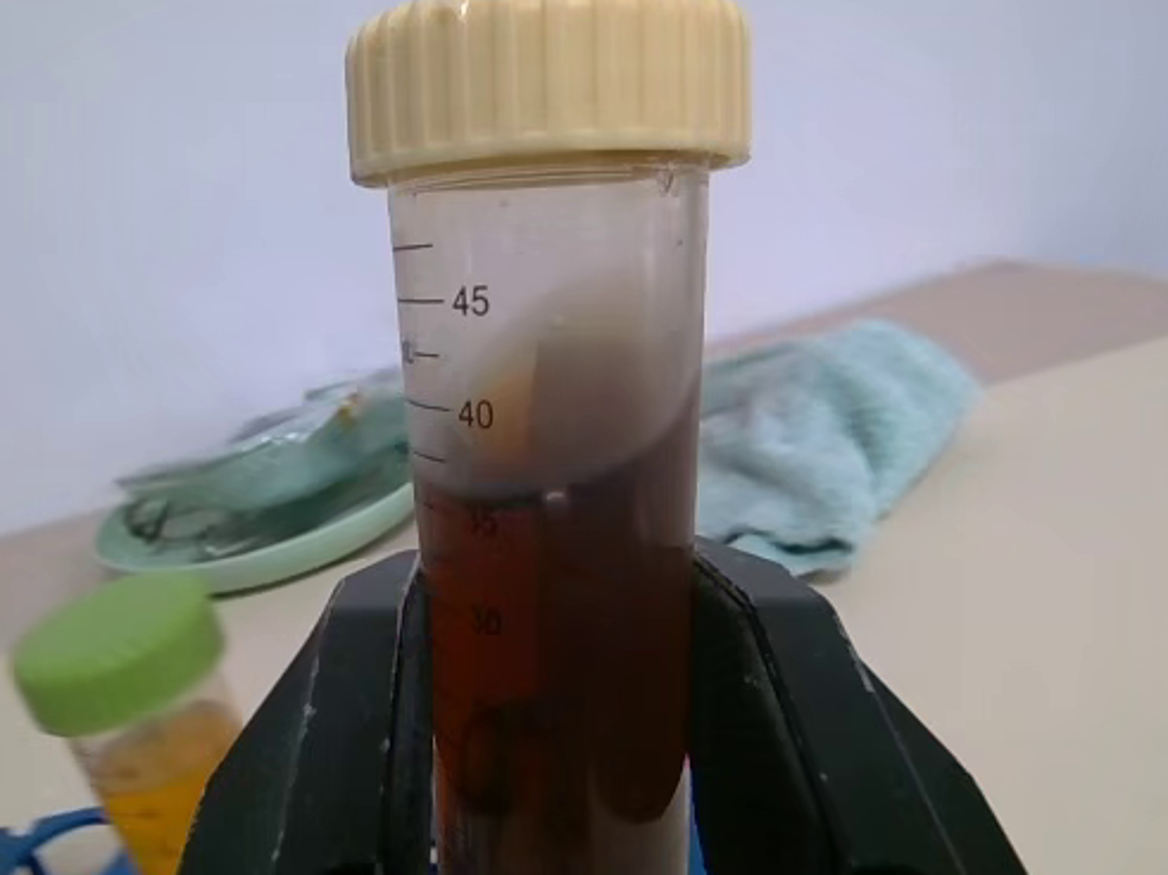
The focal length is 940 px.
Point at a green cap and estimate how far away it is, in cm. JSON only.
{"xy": [115, 657], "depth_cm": 14.7}
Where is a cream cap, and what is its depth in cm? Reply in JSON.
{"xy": [553, 67], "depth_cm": 6.5}
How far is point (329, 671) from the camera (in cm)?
7.3
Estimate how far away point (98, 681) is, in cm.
14.6
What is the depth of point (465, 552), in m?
0.082
